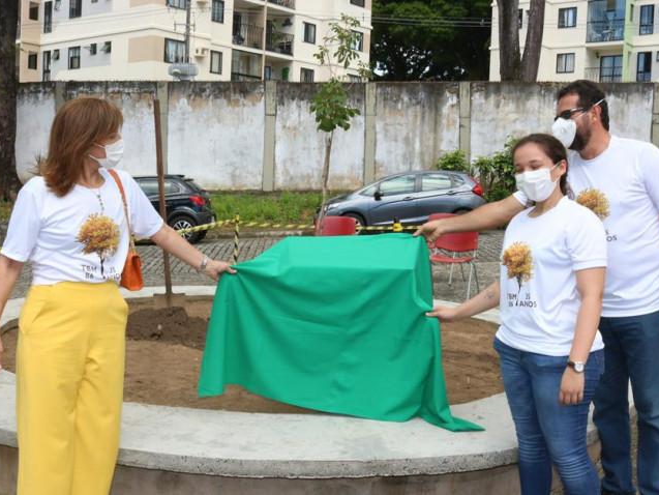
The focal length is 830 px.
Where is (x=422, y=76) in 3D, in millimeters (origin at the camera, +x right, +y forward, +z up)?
(5676, 50528, 10437)

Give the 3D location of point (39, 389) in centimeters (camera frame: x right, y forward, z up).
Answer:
(-115, 331, -56)

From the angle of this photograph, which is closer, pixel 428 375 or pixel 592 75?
pixel 428 375

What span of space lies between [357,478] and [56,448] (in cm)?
131

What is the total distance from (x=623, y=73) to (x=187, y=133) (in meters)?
29.3

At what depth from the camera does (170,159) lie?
24231mm

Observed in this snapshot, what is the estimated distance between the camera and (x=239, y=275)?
472 cm

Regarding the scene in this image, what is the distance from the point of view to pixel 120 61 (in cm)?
3972

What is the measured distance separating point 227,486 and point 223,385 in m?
0.97

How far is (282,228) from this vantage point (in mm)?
19602

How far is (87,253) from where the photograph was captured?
3425 mm

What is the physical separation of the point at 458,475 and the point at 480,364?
2.35 meters

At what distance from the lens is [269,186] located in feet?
79.2

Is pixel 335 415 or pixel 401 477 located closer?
pixel 401 477

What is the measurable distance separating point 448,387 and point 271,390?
138 cm

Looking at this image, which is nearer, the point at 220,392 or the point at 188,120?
the point at 220,392

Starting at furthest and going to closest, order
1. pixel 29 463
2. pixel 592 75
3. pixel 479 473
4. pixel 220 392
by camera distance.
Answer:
1. pixel 592 75
2. pixel 220 392
3. pixel 479 473
4. pixel 29 463

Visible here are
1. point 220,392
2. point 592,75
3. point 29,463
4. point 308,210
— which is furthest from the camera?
point 592,75

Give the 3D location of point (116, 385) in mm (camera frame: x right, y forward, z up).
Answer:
(-912, 3572, -591)

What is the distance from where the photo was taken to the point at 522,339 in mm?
3351

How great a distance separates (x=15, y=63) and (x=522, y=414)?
2140cm

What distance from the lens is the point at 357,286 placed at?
4607 millimetres

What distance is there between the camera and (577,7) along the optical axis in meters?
45.0
